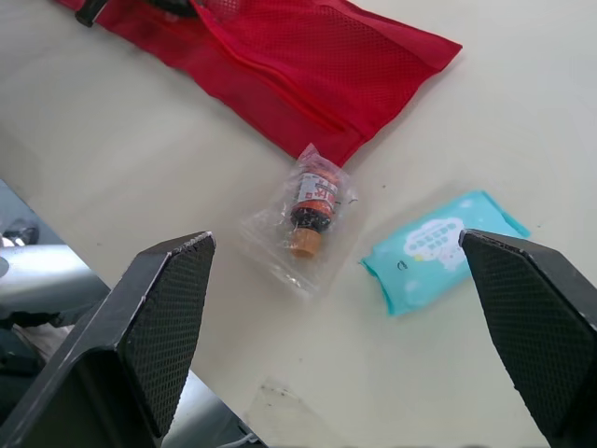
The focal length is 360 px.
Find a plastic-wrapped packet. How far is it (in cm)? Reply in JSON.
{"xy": [293, 237], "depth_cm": 24.6}
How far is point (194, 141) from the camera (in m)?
0.300
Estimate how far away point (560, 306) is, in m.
0.064
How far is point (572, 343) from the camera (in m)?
0.061
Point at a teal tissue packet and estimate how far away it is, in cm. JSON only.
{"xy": [420, 261], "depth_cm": 21.1}
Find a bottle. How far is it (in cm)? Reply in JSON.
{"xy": [312, 215], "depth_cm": 24.4}
